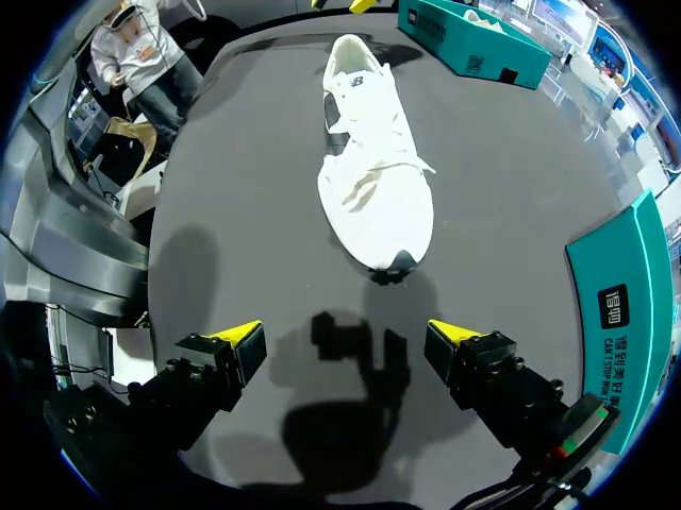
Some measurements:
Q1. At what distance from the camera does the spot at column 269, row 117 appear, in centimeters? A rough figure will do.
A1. 32

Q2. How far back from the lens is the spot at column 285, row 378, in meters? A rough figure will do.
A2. 0.20

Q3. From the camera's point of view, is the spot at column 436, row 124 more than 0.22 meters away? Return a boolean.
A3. true

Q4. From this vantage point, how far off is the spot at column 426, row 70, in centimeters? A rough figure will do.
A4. 35

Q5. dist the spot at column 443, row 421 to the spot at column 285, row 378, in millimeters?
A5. 175

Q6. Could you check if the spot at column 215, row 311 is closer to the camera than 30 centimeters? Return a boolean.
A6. true

